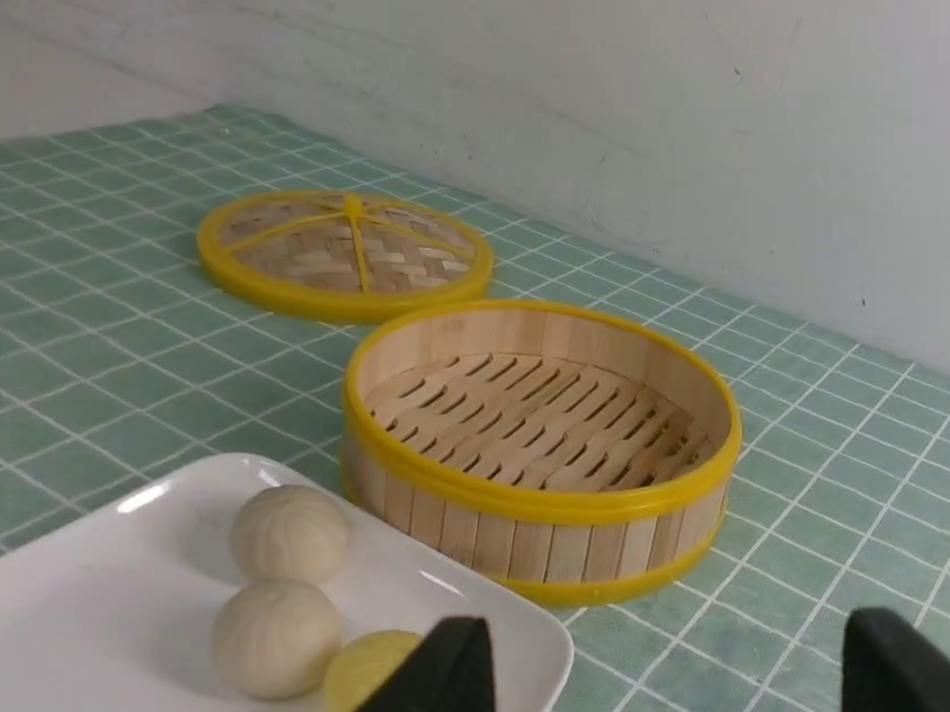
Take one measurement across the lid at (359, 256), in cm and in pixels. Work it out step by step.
Physical size ≈ 22.3 cm
Edge pixels: (201, 256), (491, 256)
Size in pixels = 491 - 201 = 290 px
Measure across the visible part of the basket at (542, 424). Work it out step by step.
Physical size ≈ 20.4 cm
Edge pixels: (345, 401), (724, 496)
Size in pixels = sqrt((724 - 345)^2 + (496 - 401)^2) = 391 px
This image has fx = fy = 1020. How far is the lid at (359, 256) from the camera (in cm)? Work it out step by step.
Distance from the camera = focal length * physical size / size in pixels = 1020 * 22.3 / 290 = 78.4 cm
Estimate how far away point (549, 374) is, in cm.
67.4
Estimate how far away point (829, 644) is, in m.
0.530
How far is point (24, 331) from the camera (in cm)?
66.4
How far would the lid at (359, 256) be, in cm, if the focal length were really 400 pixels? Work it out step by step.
Distance from the camera = focal length * physical size / size in pixels = 400 * 22.3 / 290 = 30.8 cm
